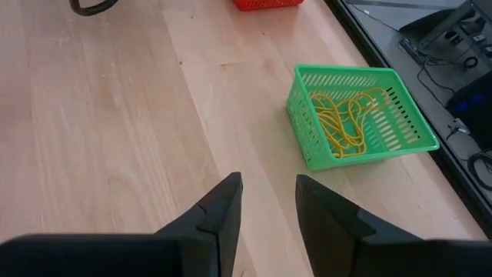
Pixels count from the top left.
**Do you know how wide the green basket is? In centimetres, please.**
~15.0 cm

